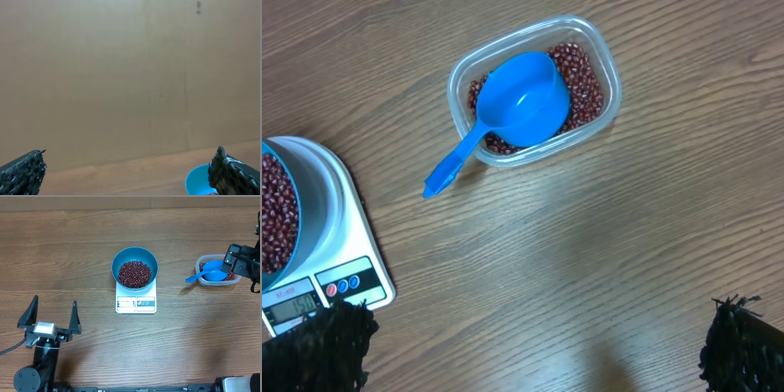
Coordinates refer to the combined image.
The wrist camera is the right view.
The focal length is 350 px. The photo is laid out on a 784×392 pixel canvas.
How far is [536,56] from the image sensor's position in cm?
33.5

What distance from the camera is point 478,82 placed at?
363 millimetres

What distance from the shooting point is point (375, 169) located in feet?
1.391

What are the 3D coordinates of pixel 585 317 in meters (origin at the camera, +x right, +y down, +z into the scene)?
(0.074, 0.142, 0.409)

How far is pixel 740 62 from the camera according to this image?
1.258 feet

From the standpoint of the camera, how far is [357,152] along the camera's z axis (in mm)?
425

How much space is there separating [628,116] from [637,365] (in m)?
0.289

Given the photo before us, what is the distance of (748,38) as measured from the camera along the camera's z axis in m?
0.382

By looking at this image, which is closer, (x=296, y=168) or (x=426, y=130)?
(x=296, y=168)

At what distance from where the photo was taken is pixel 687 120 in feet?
1.282

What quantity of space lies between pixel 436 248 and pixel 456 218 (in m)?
0.043

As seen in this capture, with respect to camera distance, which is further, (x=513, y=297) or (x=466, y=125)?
(x=513, y=297)

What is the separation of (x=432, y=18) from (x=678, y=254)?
1.292 ft

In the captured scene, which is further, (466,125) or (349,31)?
(349,31)

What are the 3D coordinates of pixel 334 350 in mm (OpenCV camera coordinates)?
(-43, 35, 83)

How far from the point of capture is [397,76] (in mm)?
418

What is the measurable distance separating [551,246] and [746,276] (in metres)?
0.228
